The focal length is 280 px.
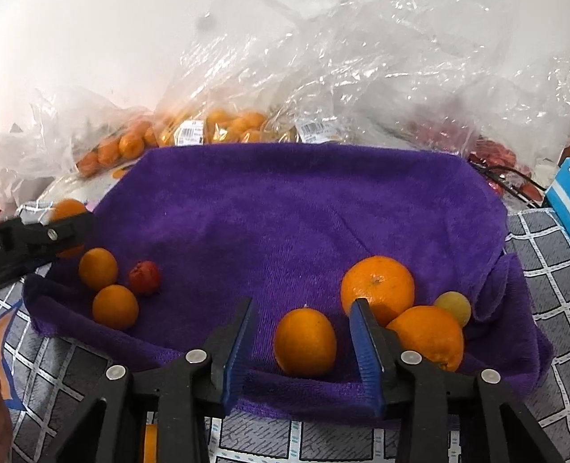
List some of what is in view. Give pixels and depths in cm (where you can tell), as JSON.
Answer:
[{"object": "pale yellow fruit", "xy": [454, 307]}, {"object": "small orange", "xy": [305, 341], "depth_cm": 12.0}, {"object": "red fruit", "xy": [145, 277], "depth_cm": 16.9}]

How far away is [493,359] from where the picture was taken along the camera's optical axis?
0.108 meters

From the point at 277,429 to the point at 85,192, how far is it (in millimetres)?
368

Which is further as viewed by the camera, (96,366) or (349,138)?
(349,138)

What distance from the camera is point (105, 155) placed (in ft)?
1.106

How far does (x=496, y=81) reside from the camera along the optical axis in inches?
10.33

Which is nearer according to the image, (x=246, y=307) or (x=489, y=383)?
(x=489, y=383)

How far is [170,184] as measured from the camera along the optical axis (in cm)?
26.1

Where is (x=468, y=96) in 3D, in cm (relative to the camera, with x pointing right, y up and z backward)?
(16.1, 12.3, -18.4)

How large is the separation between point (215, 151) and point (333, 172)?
118mm

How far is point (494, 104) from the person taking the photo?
0.254 metres

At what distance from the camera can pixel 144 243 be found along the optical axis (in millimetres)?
216

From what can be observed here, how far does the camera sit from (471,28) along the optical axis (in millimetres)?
130

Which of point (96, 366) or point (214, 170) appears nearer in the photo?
point (96, 366)

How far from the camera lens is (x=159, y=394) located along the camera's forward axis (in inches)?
2.52

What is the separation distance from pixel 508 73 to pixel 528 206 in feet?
0.753

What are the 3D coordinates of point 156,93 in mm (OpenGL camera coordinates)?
(-215, 228, -379)

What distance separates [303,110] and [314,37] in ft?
0.313
